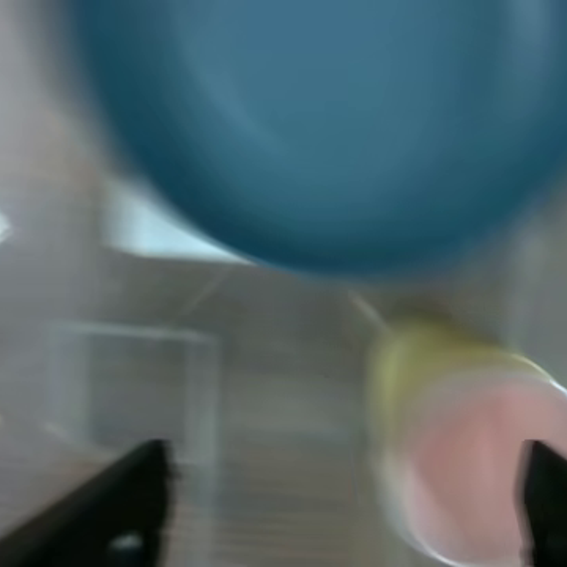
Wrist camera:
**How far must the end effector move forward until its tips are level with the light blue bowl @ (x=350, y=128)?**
16.4 centimeters

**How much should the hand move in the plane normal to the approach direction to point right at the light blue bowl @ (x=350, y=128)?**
Right by 0.1 centimeters; up by 3.4 centimeters

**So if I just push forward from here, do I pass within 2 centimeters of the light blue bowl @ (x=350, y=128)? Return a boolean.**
False

